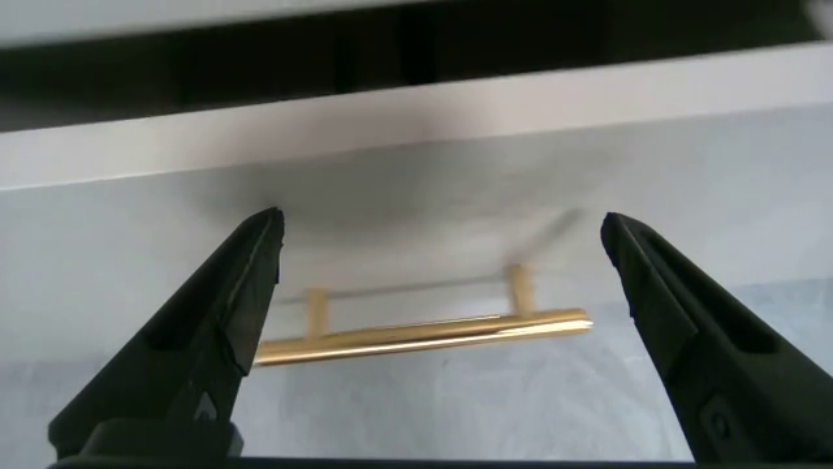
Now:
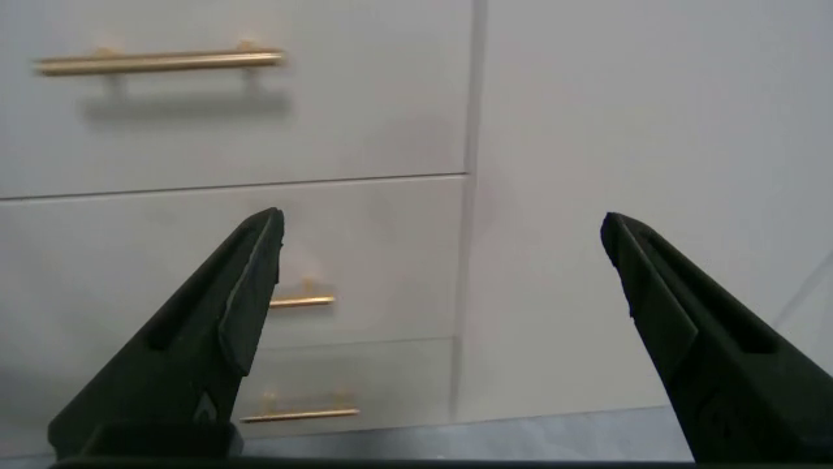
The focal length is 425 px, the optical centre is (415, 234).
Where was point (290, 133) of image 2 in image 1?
out of view
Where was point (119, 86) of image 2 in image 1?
out of view
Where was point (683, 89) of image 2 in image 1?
out of view
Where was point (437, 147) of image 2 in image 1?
out of view
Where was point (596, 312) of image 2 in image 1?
out of view
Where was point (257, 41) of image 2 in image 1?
out of view
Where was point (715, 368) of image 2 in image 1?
on the gripper
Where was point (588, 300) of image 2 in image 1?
out of view
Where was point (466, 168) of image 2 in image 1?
out of view
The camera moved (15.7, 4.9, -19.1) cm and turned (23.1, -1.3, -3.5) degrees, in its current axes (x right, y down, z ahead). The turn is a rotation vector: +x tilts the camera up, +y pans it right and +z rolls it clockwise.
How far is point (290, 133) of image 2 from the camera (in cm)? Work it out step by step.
In image 1: out of view, so can't triangulate
Depth ≈ 32.4 cm
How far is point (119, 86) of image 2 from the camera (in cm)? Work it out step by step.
In image 1: out of view, so can't triangulate
Depth ≈ 28.6 cm
